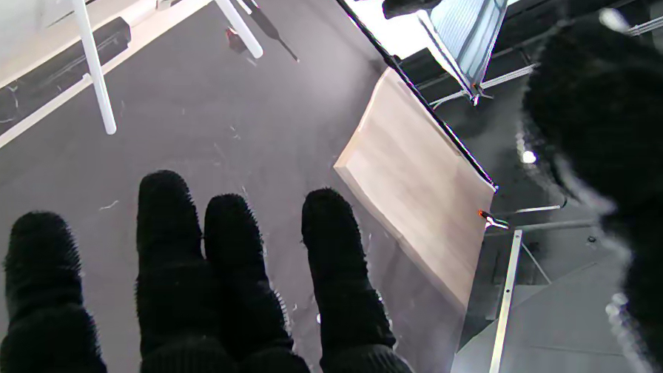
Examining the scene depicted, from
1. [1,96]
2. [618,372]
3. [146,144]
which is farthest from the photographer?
[618,372]

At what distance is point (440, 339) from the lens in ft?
3.446

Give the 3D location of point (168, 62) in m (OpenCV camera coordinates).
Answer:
(-0.294, -0.223, 0.693)

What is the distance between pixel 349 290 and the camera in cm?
11.1

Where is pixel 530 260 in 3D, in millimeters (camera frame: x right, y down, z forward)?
(1398, 527, 3065)

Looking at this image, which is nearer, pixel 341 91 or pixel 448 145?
pixel 341 91

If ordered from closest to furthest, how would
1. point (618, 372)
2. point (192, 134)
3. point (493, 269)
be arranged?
point (192, 134) → point (618, 372) → point (493, 269)

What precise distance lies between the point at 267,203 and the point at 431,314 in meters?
0.543

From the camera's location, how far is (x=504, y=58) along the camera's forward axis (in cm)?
466.7

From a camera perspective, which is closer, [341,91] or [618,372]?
[341,91]

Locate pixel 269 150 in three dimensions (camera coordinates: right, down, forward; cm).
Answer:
(-12.7, -7.3, 80.9)

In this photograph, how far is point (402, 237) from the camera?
1.044 metres

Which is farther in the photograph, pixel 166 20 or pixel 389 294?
pixel 389 294

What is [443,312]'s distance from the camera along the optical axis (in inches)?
42.88

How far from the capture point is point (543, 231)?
10.418ft

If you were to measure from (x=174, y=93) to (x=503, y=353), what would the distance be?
2.681m

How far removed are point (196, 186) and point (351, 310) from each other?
0.615 metres

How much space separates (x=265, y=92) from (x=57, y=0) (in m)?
0.424

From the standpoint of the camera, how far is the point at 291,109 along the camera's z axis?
0.883 m

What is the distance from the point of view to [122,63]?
0.631 meters

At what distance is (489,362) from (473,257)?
169.7cm

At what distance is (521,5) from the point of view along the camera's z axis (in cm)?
447.8

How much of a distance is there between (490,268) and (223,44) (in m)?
2.873
